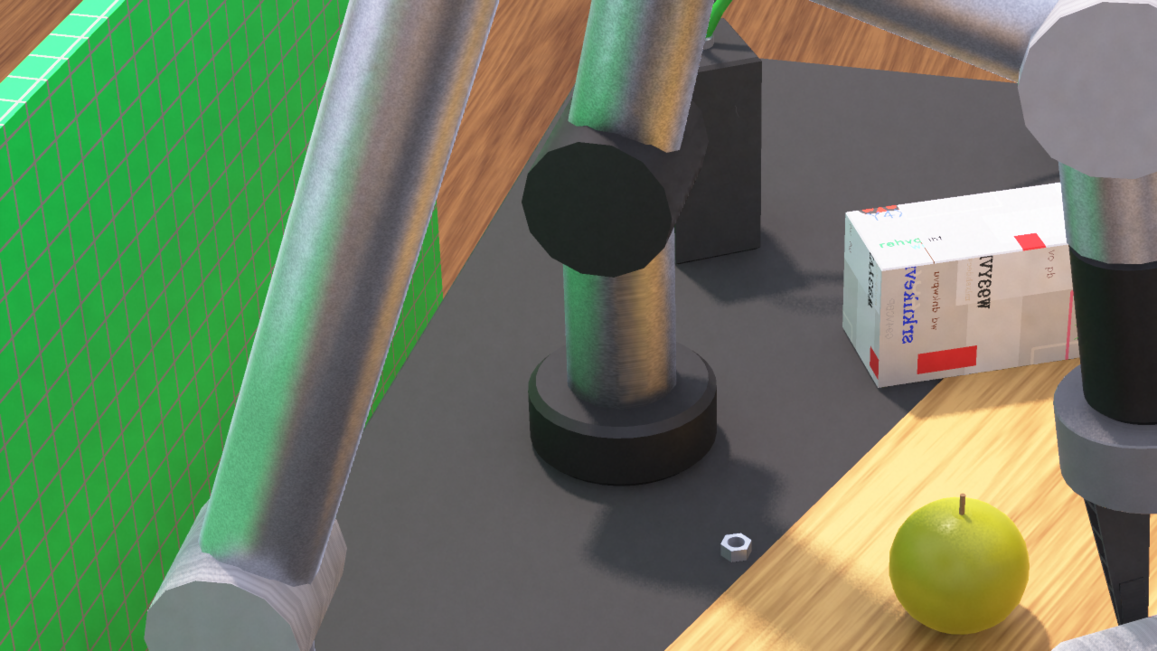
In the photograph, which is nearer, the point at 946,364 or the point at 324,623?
the point at 324,623

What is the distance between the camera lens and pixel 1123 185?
0.89 metres

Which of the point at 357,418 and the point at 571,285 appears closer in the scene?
the point at 357,418

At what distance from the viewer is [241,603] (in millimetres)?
1047

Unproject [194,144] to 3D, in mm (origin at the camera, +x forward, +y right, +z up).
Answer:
(1428, -203, 96)

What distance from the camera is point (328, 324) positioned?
982 mm

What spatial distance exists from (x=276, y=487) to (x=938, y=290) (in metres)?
0.45

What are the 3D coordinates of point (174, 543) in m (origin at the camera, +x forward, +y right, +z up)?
(1.466, -0.220, -0.119)

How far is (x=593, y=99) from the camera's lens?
4.036 feet

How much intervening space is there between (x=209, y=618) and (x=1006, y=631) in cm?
37.3

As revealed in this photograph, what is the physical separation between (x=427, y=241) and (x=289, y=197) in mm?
275

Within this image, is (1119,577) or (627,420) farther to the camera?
(627,420)

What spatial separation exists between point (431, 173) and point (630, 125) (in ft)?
0.94

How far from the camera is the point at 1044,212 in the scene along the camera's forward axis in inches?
54.65

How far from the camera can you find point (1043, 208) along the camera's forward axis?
1392mm

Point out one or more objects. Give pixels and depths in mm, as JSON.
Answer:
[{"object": "box", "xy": [959, 285], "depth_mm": 1360}]

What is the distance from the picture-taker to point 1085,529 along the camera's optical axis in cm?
127.6

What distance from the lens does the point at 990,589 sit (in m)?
1.18
